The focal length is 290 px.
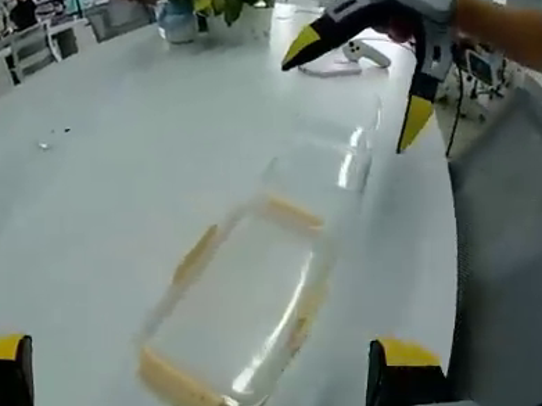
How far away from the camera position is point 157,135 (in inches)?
15.47

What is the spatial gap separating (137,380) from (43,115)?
0.575 m

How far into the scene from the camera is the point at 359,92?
54.2 centimetres

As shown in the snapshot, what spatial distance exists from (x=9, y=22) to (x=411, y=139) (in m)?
4.960

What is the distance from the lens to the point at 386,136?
0.425m

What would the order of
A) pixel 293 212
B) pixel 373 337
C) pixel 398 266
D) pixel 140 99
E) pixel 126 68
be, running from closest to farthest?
pixel 373 337 < pixel 398 266 < pixel 293 212 < pixel 140 99 < pixel 126 68

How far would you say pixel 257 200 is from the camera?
30.7cm

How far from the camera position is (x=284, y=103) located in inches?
18.85

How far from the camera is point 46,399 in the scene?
13.5 centimetres

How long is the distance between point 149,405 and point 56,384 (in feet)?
0.260

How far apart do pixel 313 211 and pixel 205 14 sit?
0.766 metres

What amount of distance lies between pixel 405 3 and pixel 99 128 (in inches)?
18.20

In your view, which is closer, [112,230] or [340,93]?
[112,230]

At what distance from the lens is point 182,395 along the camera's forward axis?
16.5 cm

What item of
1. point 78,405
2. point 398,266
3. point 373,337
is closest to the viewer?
point 78,405

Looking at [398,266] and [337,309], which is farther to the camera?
[398,266]

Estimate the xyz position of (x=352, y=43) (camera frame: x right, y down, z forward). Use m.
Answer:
(0.246, -0.426, 0.699)

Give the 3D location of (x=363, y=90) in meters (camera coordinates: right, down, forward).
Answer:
(0.199, -0.223, 0.550)

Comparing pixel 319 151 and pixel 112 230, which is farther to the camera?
pixel 319 151

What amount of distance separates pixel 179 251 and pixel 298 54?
0.210 meters

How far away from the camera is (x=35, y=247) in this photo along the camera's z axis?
0.235m

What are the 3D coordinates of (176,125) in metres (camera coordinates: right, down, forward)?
(-0.138, -0.118, 0.413)

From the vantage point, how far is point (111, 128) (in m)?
0.407
